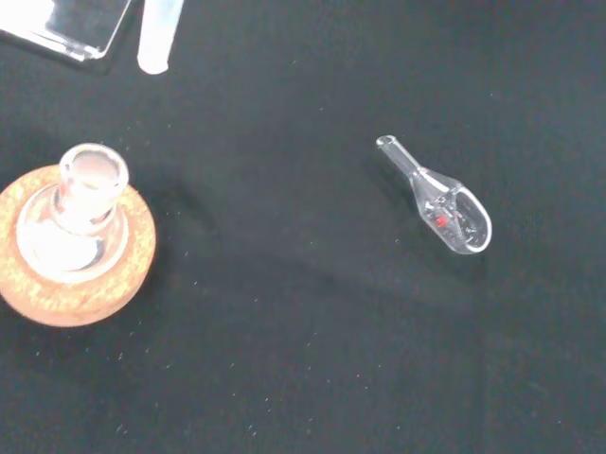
**Question:** Distance from camera: which is greater, the point at column 512, row 96 or the point at column 394, row 282?
**Answer:** point at column 512, row 96

**Question:** Going by depth from the camera, is the point at column 464, row 106 the nearer one relative to the point at column 310, row 181?
**Answer:** no

**Question:** Say the depth of the point at column 247, row 151. [cm] Round it.
**Answer:** 38

